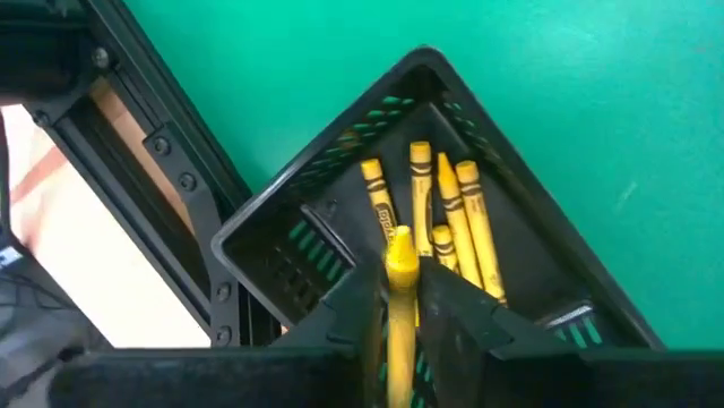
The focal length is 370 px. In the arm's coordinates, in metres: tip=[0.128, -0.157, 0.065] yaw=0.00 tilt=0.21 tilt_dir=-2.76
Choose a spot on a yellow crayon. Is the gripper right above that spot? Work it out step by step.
Yellow crayon: pixel (398, 272)
Where the gripper would land: (399, 271)
Gap right in the image ≈ 0.002 m
Gap up in the image ≈ 0.010 m
Image right, in the arm's axes = (cos(yaw), sin(yaw)) = (cos(0.00), sin(0.00)) = (1.000, 0.000)
Image up, in the arm's axes = (-sin(yaw), cos(yaw)) = (0.000, 1.000)
Move = gap right · image right + gap up · image up = 0.002 · (1.000, 0.000) + 0.010 · (0.000, 1.000) = (0.002, 0.010) m
Target = tip + move = (0.128, -0.157) + (0.002, 0.010) = (0.130, -0.147) m
Distance to move = √(0.002² + 0.010²) = 0.010 m
Lined up (within 0.02 m)? 0.010 < 0.02, so yes
